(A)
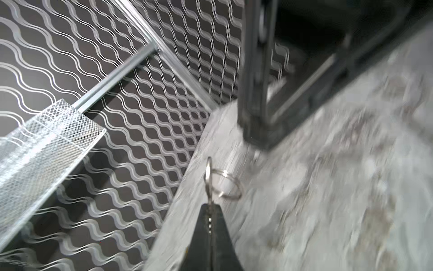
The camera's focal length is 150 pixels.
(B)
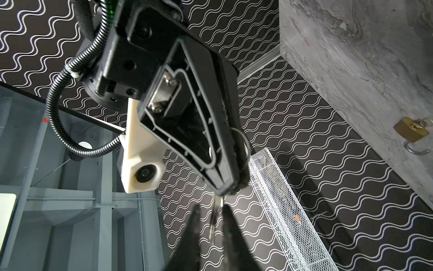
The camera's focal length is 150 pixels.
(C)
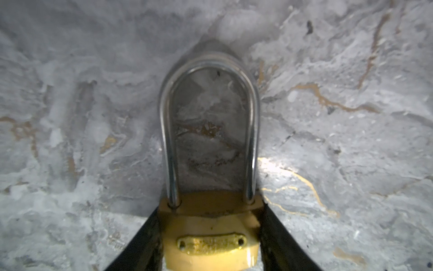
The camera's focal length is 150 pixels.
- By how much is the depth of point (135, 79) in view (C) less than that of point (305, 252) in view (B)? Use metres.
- 0.397 metres
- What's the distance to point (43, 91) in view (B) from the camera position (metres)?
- 0.556 metres
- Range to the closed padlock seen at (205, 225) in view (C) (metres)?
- 0.077 metres
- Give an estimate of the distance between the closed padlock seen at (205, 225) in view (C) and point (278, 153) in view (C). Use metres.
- 0.052 metres
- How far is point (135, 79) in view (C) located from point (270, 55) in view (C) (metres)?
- 0.063 metres
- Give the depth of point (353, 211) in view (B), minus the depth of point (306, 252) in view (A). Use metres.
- 0.288 metres
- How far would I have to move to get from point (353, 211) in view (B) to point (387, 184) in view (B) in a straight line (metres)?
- 0.132 metres
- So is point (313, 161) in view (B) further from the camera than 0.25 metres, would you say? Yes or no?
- yes
